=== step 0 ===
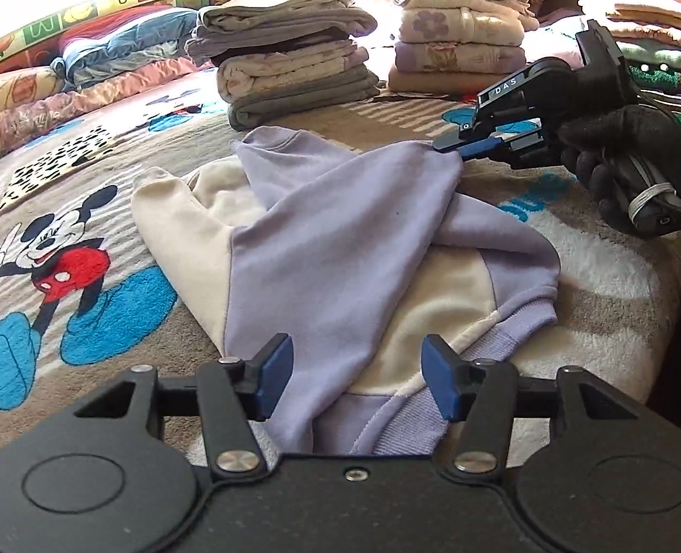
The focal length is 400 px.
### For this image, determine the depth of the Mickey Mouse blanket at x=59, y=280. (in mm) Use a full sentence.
The Mickey Mouse blanket at x=59, y=280 appears at a camera distance of 310 mm.

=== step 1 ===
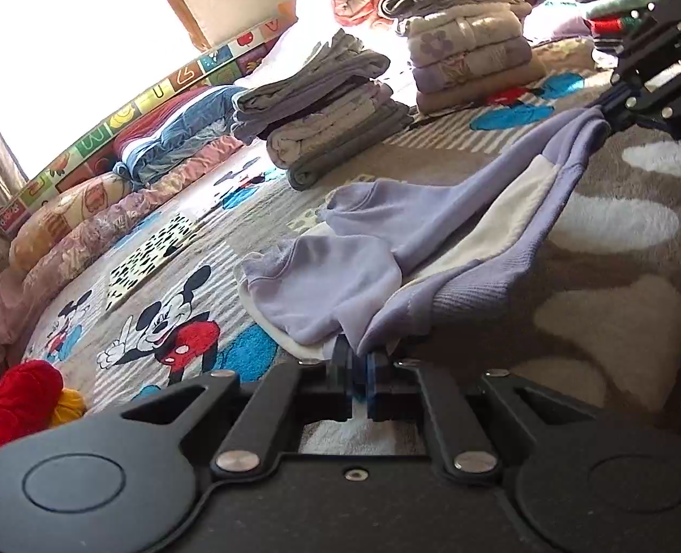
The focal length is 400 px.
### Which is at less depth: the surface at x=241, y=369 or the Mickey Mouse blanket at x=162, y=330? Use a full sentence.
Looking at the surface at x=241, y=369 and the Mickey Mouse blanket at x=162, y=330, the camera sits closer to the surface at x=241, y=369.

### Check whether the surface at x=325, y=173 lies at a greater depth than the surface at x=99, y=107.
nope

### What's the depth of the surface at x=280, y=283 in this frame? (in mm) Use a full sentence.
The camera is separated from the surface at x=280, y=283 by 371 mm.

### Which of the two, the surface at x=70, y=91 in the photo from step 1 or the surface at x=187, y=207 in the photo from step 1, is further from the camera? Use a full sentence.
For the surface at x=70, y=91 in the photo from step 1 versus the surface at x=187, y=207 in the photo from step 1, the deeper object is the surface at x=70, y=91 in the photo from step 1.

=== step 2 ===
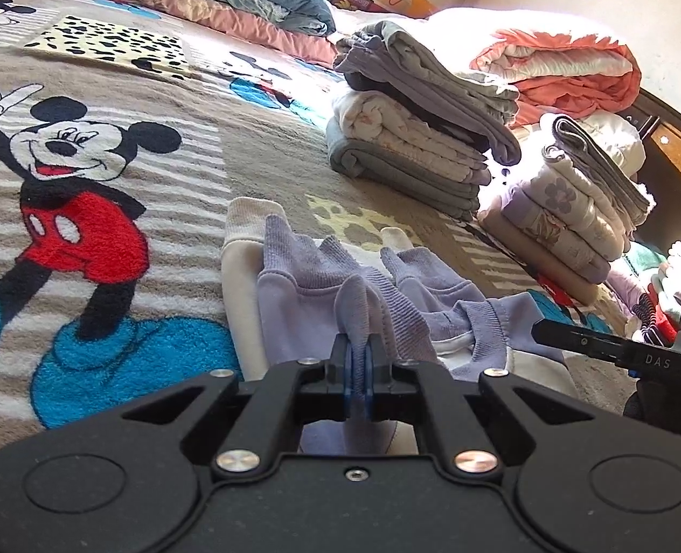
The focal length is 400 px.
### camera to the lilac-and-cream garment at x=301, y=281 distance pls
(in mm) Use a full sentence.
The distance between the camera and the lilac-and-cream garment at x=301, y=281 comes out to 211 mm.

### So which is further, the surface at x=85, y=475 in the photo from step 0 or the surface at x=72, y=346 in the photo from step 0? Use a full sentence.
Seen from the camera, of the surface at x=85, y=475 in the photo from step 0 and the surface at x=72, y=346 in the photo from step 0 the further one is the surface at x=72, y=346 in the photo from step 0.

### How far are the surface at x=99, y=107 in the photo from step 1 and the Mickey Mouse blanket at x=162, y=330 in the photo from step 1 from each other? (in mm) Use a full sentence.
The Mickey Mouse blanket at x=162, y=330 in the photo from step 1 lies at a distance from the surface at x=99, y=107 in the photo from step 1 of about 1490 mm.

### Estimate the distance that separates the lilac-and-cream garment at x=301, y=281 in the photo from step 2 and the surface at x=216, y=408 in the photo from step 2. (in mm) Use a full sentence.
The vector from the lilac-and-cream garment at x=301, y=281 in the photo from step 2 to the surface at x=216, y=408 in the photo from step 2 has a length of 135 mm.

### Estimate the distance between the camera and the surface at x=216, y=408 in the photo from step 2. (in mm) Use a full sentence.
Looking through the camera, the surface at x=216, y=408 in the photo from step 2 is about 79 mm away.

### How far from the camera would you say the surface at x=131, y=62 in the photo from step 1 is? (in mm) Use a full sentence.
The distance from the camera to the surface at x=131, y=62 in the photo from step 1 is 1448 mm.

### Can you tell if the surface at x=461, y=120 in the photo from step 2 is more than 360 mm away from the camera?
yep

